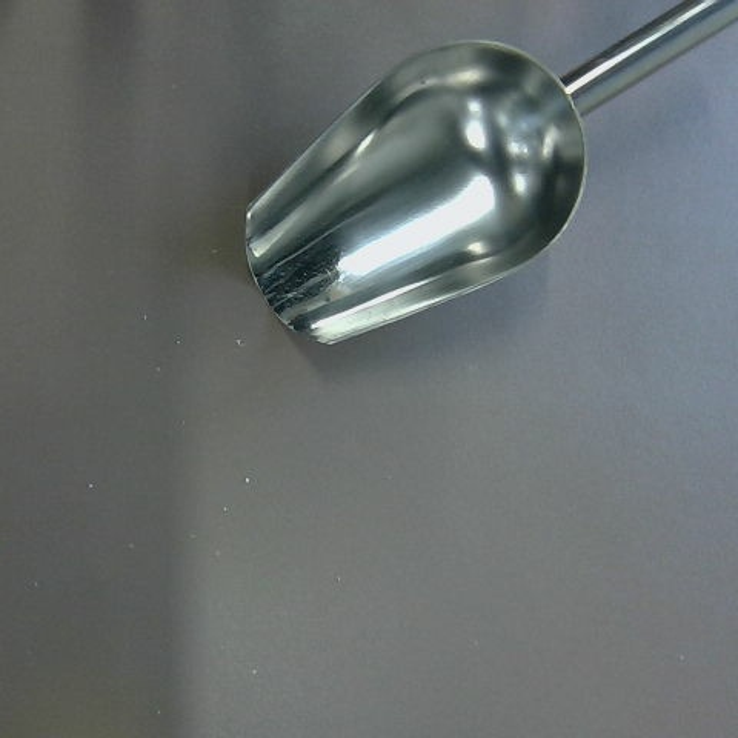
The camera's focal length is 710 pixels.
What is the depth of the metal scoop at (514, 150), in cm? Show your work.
Actual size ≈ 8.9 cm
Endpoints: (427, 52), (571, 214)
Size in the image = √((571 − 427)² + (214 − 52)²) = 217 px
Distance from the camera = focal length × actual size / size in the image = 710 × 8.9 / 217 = 29.1 cm
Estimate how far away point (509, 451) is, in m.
0.328
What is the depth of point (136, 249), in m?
0.324
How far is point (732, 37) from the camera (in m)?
0.335
